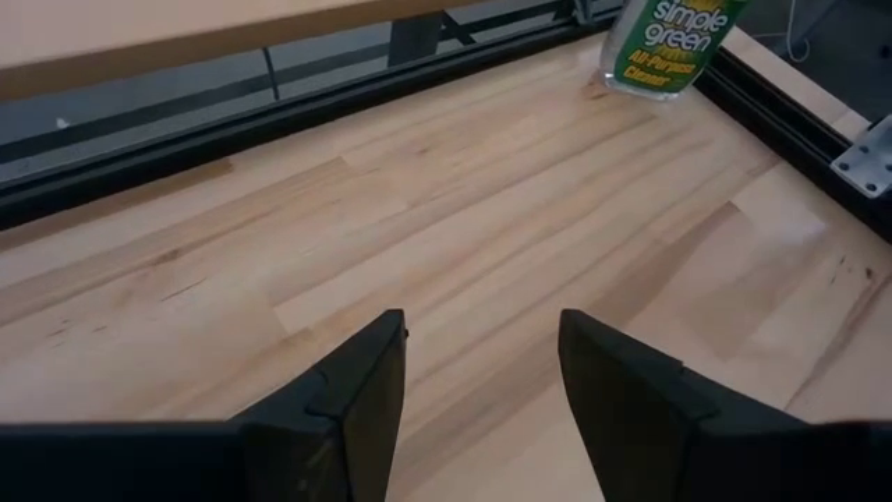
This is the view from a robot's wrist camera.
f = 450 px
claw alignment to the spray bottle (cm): 20.0 right, then 11.0 up
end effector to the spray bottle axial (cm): 38.8
